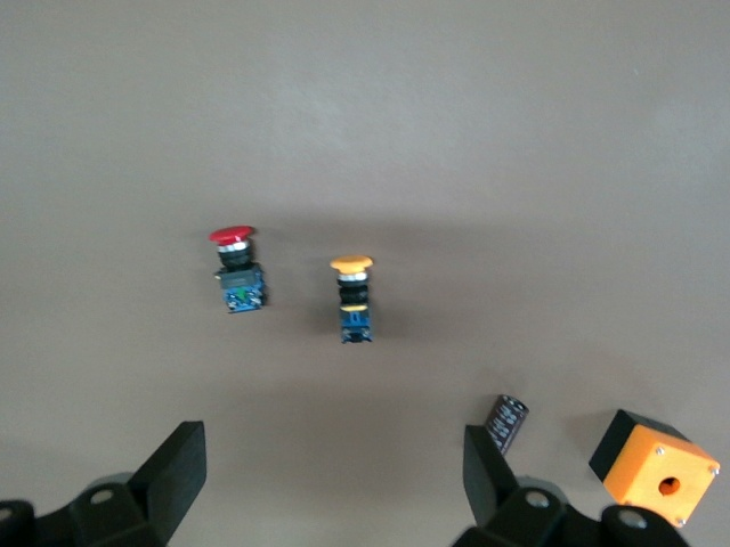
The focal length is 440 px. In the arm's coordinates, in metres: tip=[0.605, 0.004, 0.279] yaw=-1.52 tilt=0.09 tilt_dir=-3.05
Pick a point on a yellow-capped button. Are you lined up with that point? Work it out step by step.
Yellow-capped button: pixel (353, 298)
Where the gripper would land: (352, 284)
Gap right in the picture ≈ 0.000 m
Gap up in the picture ≈ -0.013 m
Picture right, in the arm's axes = (cos(yaw), sin(yaw)) = (cos(-1.52), sin(-1.52)) = (0.051, -0.999)
Picture up, in the arm's axes = (-sin(yaw), cos(yaw)) = (0.999, 0.051)
Move = gap right · picture right + gap up · picture up = 0.000 · (0.051, -0.999) + (-0.013) · (0.999, 0.051) = (-0.013, -0.001) m
Target = tip + move = (0.605, 0.004) + (-0.013, -0.001) = (0.592, 0.003) m
Distance to move = √((-0.013)² + (-0.001)²) = 0.013 m
Lined up (within 0.02 m)? 0.013 < 0.02, so yes
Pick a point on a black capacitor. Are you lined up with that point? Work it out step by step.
Black capacitor: pixel (508, 423)
Where the gripper would land: (352, 284)
Gap right in the picture ≈ 0.157 m
Gap up in the picture ≈ -0.149 m
Picture right, in the arm's axes = (cos(yaw), sin(yaw)) = (cos(-1.52), sin(-1.52)) = (0.051, -0.999)
Picture up, in the arm's axes = (-sin(yaw), cos(yaw)) = (0.999, 0.051)
Move = gap right · picture right + gap up · picture up = 0.157 · (0.051, -0.999) + (-0.149) · (0.999, 0.051) = (-0.141, -0.164) m
Target = tip + move = (0.605, 0.004) + (-0.141, -0.164) = (0.464, -0.160) m
Distance to move = √((-0.141)² + (-0.164)²) = 0.216 m
Lined up (within 0.02 m)? 0.216 ≥ 0.02, so no
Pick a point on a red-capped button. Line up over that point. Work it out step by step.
Red-capped button: pixel (235, 267)
Where the gripper would land: (352, 284)
Gap right in the picture ≈ -0.110 m
Gap up in the picture ≈ 0.017 m
Picture right, in the arm's axes = (cos(yaw), sin(yaw)) = (cos(-1.52), sin(-1.52)) = (0.051, -0.999)
Picture up, in the arm's axes = (-sin(yaw), cos(yaw)) = (0.999, 0.051)
Move = gap right · picture right + gap up · picture up = -0.110 · (0.051, -0.999) + 0.017 · (0.999, 0.051) = (0.011, 0.111) m
Target = tip + move = (0.605, 0.004) + (0.011, 0.111) = (0.616, 0.115) m
Distance to move = √(0.011² + 0.111²) = 0.112 m
Lined up to begin with (within 0.02 m)? 0.112 ≥ 0.02, so no
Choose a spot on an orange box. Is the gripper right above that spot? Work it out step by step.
Orange box: pixel (656, 473)
Where the gripper would land: (352, 284)
Gap right in the picture ≈ 0.293 m
Gap up in the picture ≈ -0.186 m
Picture right, in the arm's axes = (cos(yaw), sin(yaw)) = (cos(-1.52), sin(-1.52)) = (0.051, -0.999)
Picture up, in the arm's axes = (-sin(yaw), cos(yaw)) = (0.999, 0.051)
Move = gap right · picture right + gap up · picture up = 0.293 · (0.051, -0.999) + (-0.186) · (0.999, 0.051) = (-0.171, -0.302) m
Target = tip + move = (0.605, 0.004) + (-0.171, -0.302) = (0.434, -0.298) m
Distance to move = √((-0.171)² + (-0.302)²) = 0.347 m
Lined up (within 0.02 m)? 0.347 ≥ 0.02, so no
